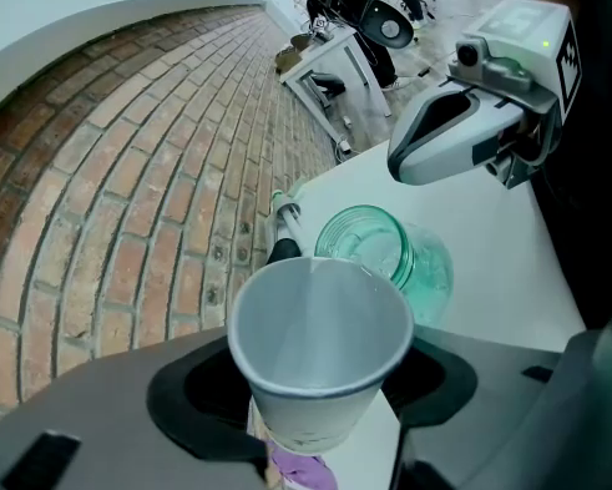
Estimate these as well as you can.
Operator: Give me the depth of pixel [352, 126]. (in cm)
Robot: Approximately 154.7 centimetres.
Operator: Give me the depth of pixel [253, 231]. (in cm)
Robot: Approximately 50.4 centimetres.
Operator: Estimate the extra distance from the camera to pixel [210, 243] compared with pixel [296, 328]. (in cm)
Robot: Approximately 29.9 centimetres.
Operator: What's the depth to pixel [369, 136] in cm?
Robot: Approximately 139.5 centimetres.
Operator: Let me know the depth of pixel [378, 175]. (in cm)
Robot: Approximately 38.7 centimetres.
Operator: Give me the depth of pixel [396, 71]. (in cm)
Robot: Approximately 141.1 centimetres.
Operator: Please estimate how far pixel [296, 328] lies from pixel [210, 243]. (in cm)
Robot: Approximately 36.5 centimetres.
